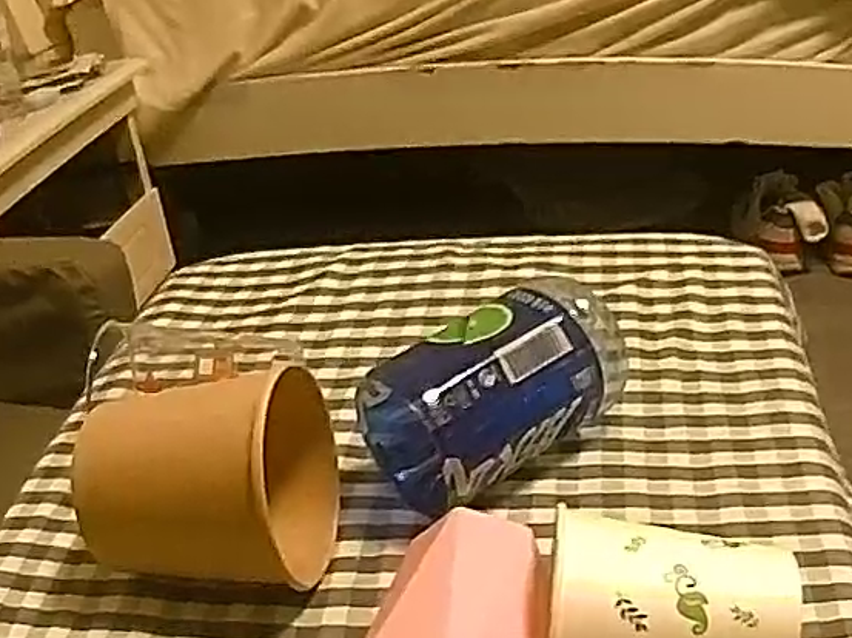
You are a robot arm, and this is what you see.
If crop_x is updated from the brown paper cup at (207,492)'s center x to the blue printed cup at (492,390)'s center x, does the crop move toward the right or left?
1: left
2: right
2
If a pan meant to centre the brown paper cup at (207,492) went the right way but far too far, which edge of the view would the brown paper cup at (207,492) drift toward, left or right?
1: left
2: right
2
